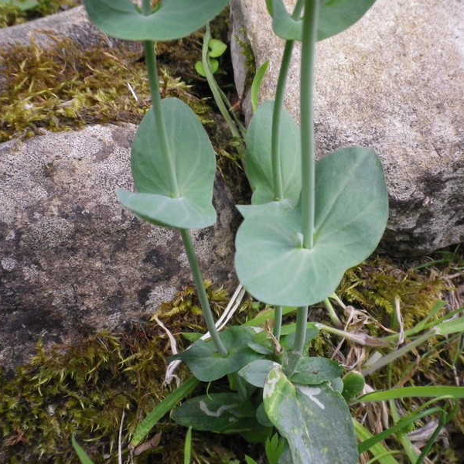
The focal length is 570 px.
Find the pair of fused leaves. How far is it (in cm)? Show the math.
Position in the image: (281, 218)
Endpoints: (286, 305), (325, 156)
Apparent size = sqrt((325 - 286)**2 + (305 - 156)**2) = 154 px
Physical size ~ 6.2 cm
Depth = focal length * physical size / apparent size = 570 * 6.2 / 154 = 22.9 cm
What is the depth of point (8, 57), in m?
0.38
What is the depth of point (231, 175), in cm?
38.6
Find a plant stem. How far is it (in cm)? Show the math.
Position in the image: (160, 114)
Endpoints: (145, 3), (174, 196)
Apparent size = sqrt((174 - 145)**2 + (196 - 3)**2) = 195 px
Physical size ~ 7.1 cm
Depth = focal length * physical size / apparent size = 570 * 7.1 / 195 = 20.8 cm
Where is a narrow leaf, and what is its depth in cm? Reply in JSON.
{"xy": [429, 393], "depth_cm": 29.3}
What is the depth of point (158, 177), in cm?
24.5
